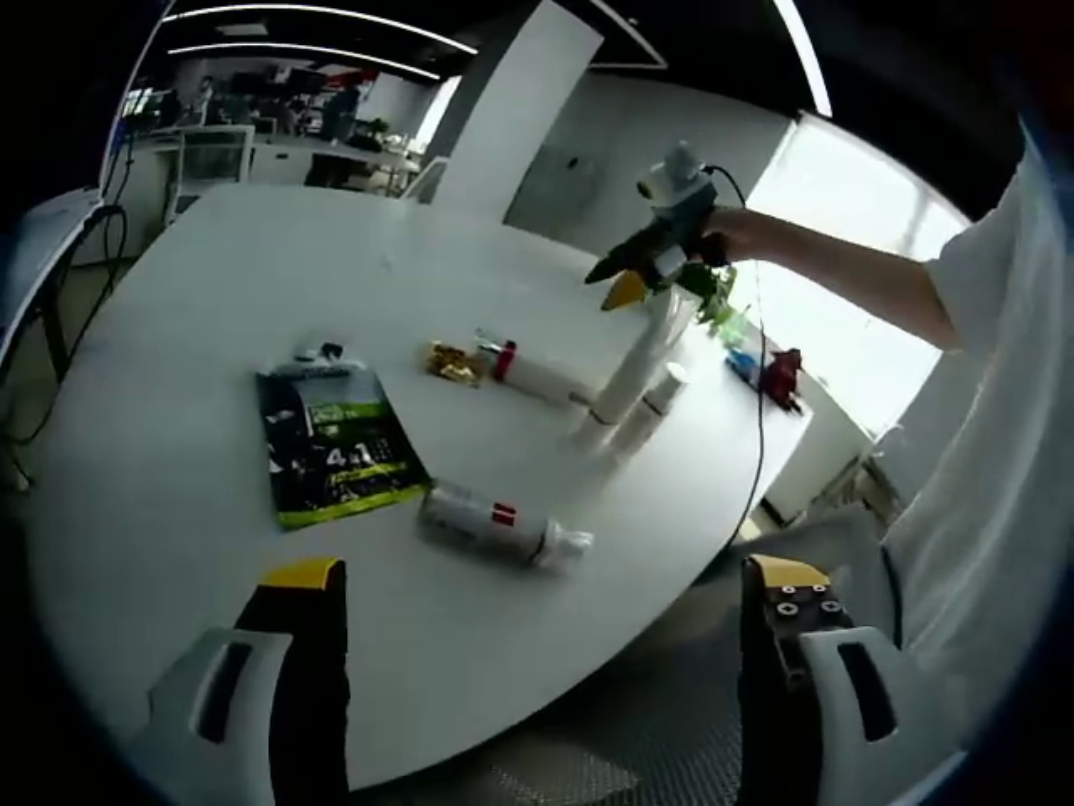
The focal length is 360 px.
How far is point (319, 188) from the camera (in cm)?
72.7
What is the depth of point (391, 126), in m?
3.936
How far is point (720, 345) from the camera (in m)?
1.374
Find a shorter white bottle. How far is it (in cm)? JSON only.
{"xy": [650, 410], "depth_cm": 32.7}
